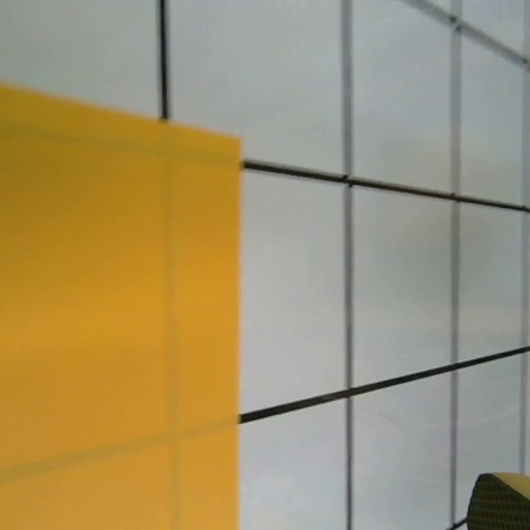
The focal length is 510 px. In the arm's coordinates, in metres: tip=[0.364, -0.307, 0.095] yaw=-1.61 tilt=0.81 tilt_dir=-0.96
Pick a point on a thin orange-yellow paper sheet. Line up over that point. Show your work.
Thin orange-yellow paper sheet: at (21, 255)
Where the gripper would land: (54, 419)
Error right in the picture ≈ -0.010 m
Error up in the picture ≈ 0.050 m
Picture right, in the arm's axes = (cos(yaw), sin(yaw)) = (cos(-1.61), sin(-1.61)) = (-0.039, -0.999)
Picture up, in the arm's axes = (-sin(yaw), cos(yaw)) = (0.999, -0.039)
Move = error right * picture right + error up * picture up = -0.010 * (-0.039, -0.999) + 0.050 * (0.999, -0.039) = (0.050, 0.008) m
Goal = tip + move = (0.364, -0.307) + (0.050, 0.008) = (0.414, -0.299) m
Distance to move = sqrt(0.050^2 + 0.008^2) = 0.051 m
Lined up already (within 0.02 m)? 0.051 >= 0.02, so no
